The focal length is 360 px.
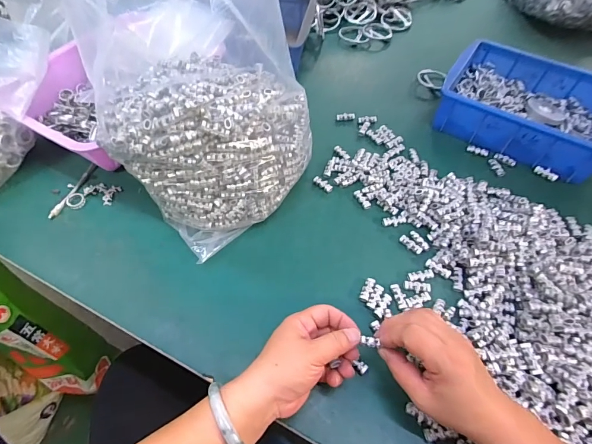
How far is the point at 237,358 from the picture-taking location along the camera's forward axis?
37.5cm

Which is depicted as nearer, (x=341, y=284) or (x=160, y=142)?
(x=160, y=142)

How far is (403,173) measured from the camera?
1.711 ft

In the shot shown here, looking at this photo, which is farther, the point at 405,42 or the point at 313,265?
the point at 405,42

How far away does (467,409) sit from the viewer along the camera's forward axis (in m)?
0.293

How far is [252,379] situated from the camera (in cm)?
30.4

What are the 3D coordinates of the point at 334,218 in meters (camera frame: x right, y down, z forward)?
(0.050, -0.005, 0.483)

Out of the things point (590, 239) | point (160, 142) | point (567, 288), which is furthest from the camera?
point (590, 239)

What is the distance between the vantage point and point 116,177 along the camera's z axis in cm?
49.9

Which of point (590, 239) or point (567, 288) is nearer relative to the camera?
point (567, 288)

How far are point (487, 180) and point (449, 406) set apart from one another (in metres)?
0.340

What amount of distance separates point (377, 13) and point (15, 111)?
681 millimetres

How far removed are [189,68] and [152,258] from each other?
0.754 ft

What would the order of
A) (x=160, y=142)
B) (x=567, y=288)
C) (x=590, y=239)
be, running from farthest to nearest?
1. (x=590, y=239)
2. (x=567, y=288)
3. (x=160, y=142)

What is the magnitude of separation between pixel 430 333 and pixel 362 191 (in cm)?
23.8

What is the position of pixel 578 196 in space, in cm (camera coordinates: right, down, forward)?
(38.6, -3.5, 51.8)

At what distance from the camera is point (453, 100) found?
53.8 centimetres

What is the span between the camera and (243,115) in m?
0.366

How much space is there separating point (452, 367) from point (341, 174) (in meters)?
0.299

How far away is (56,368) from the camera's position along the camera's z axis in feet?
2.528

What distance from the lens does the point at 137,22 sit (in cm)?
46.2

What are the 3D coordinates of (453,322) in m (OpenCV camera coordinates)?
(0.174, 0.111, 0.409)

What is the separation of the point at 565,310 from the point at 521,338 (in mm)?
65
